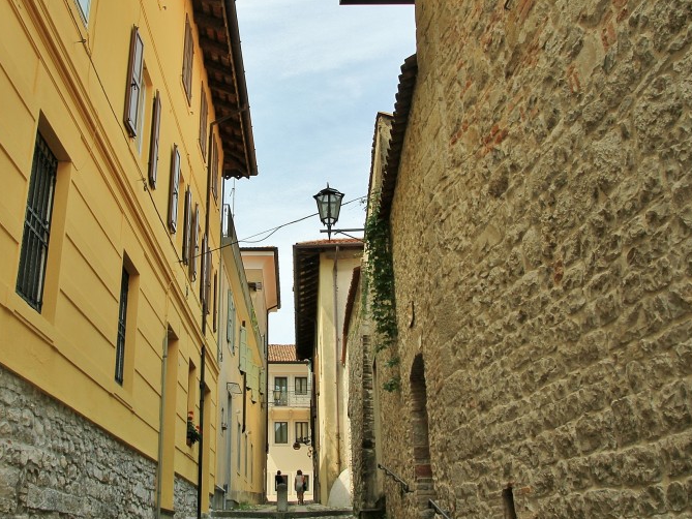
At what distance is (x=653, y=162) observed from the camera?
10.9 feet

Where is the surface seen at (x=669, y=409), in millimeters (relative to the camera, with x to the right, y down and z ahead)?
(1336, 621, 3220)

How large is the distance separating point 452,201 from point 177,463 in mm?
6444

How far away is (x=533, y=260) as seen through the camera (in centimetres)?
462

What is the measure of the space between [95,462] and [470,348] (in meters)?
3.49

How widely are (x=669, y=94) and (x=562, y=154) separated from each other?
39.5 inches

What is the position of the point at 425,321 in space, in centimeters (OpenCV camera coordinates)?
(78, 60, 743)

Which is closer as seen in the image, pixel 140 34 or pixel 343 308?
pixel 140 34

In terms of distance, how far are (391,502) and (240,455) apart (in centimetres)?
1113

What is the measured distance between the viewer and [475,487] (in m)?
5.78

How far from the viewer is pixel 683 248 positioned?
3119 mm

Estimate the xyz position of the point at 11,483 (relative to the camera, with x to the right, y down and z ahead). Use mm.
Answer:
(-2168, 1454, 4733)

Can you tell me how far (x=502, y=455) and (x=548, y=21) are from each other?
282 cm

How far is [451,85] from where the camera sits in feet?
20.5

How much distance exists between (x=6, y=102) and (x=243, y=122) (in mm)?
11272

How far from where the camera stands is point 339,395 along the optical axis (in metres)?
21.6

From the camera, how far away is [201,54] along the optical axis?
13.8 m

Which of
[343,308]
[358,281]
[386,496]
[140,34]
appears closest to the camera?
[140,34]

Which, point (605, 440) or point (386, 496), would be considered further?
point (386, 496)

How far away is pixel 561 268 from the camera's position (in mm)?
4245

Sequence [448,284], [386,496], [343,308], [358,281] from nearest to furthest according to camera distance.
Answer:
[448,284], [386,496], [358,281], [343,308]

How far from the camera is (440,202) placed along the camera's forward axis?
667 cm

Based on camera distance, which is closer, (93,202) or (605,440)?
(605,440)
